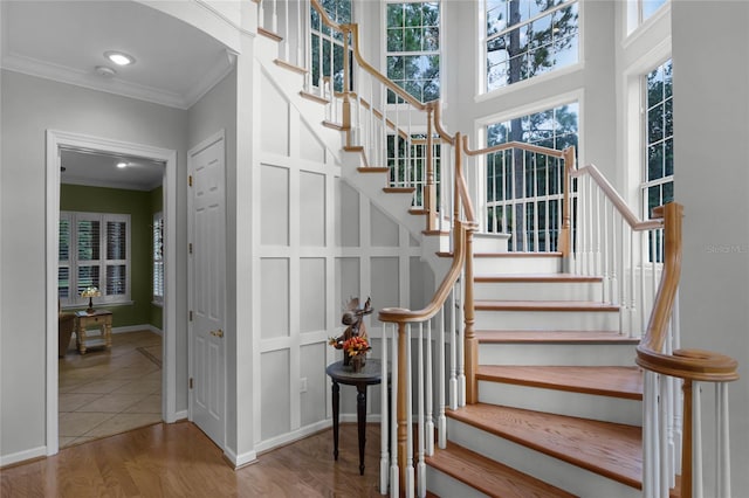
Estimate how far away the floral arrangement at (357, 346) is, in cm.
274.4
